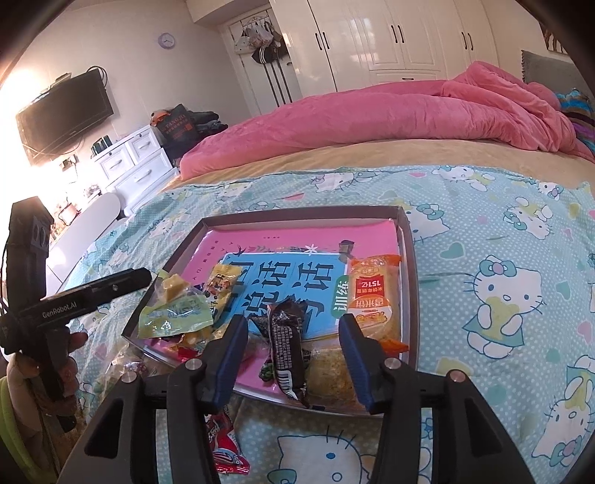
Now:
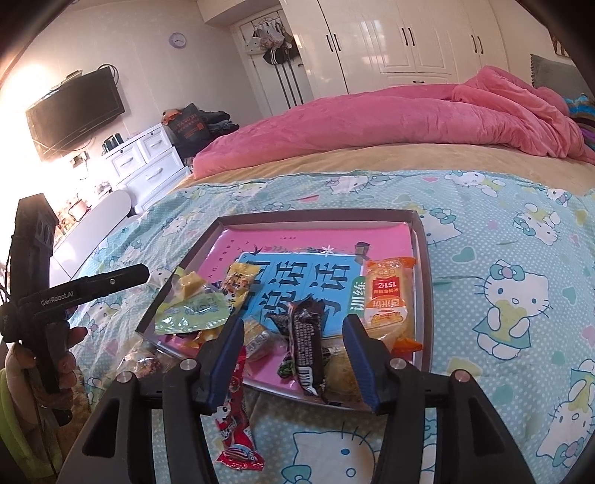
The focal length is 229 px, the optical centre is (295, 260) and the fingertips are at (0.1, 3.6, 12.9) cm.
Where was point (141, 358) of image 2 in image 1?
[127, 362]
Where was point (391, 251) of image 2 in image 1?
[376, 248]
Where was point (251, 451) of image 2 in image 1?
[236, 455]
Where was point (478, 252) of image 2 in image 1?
[467, 248]
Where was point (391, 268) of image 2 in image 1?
[375, 266]
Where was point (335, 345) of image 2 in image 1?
[315, 348]
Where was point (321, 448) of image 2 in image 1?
[306, 452]
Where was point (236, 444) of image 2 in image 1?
[220, 448]
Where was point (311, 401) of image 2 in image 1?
[293, 405]
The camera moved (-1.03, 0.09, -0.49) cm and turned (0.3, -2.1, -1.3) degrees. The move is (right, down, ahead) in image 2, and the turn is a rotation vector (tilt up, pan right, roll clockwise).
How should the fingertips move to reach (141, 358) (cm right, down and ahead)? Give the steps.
Same point in image 1: (127, 362)
Lens distortion: too large to triangulate
Depth: about 20.0 cm
Right of the camera: about -17.6 cm
Down from the camera: about 11.1 cm
From the fingertips = (right, down, depth) - fingertips = (-17.6, 11.1, 20.0) - (0.1, 3.6, 12.9) = (-17.7, 7.5, 7.1) cm
Is that point where the fingertips would close? no
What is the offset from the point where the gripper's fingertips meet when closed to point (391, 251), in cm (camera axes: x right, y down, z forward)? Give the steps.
Same point in image 1: (376, 248)
Lens distortion: small
Corrected for the turn = (376, 248) rotated by (-0.3, 2.1, 1.3) degrees = (386, 251)
Disparity in x = 386 - 391 = -5 px, too small to triangulate
Depth: about 24.6 cm
Right of the camera: about 11.0 cm
Down from the camera: about -1.1 cm
From the fingertips = (right, down, depth) - fingertips = (11.0, -1.1, 24.6) - (0.1, 3.6, 12.9) = (10.9, -4.7, 11.7) cm
Is that point where the fingertips would close? no
